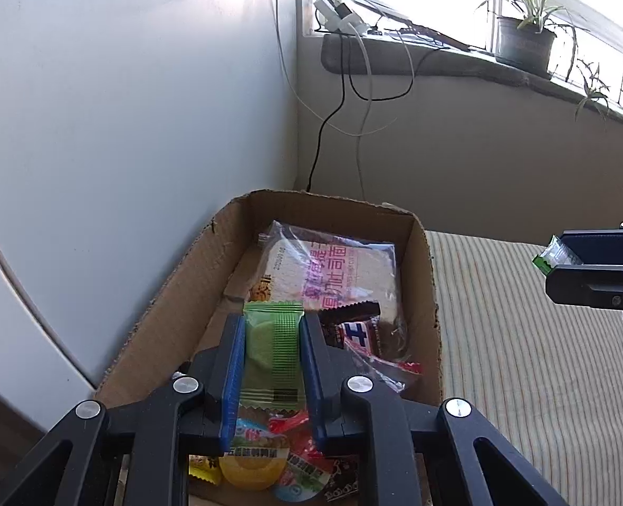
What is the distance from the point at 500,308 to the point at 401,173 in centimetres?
42.4

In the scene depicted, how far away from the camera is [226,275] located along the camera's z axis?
279 millimetres

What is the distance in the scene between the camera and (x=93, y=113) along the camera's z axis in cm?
11.9

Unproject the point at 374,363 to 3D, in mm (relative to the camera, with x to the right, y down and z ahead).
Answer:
(36, 61, 172)

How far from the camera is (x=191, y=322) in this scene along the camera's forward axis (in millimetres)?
223

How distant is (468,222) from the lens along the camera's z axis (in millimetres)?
683

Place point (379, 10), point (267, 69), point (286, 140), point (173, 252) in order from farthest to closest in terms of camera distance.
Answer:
1. point (379, 10)
2. point (286, 140)
3. point (267, 69)
4. point (173, 252)

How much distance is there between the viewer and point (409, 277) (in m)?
0.263

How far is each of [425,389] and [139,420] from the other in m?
0.154

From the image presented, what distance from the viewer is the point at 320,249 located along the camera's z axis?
0.261m

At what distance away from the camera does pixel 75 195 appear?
0.119m

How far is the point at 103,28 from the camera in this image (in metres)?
0.106

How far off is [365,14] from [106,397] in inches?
47.98

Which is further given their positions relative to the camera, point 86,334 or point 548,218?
point 548,218

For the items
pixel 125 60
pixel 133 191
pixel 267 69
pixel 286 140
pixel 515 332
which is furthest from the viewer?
pixel 286 140

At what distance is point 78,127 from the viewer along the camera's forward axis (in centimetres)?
11.2

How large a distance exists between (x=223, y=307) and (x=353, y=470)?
0.545 feet

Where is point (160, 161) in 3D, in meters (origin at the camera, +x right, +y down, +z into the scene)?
(-0.098, -0.060, 0.189)

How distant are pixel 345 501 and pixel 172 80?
288mm

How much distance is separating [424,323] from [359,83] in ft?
1.650

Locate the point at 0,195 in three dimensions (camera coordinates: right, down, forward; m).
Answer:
(-0.113, -0.020, 0.076)

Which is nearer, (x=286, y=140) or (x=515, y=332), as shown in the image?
(x=515, y=332)

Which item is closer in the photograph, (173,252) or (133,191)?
(133,191)
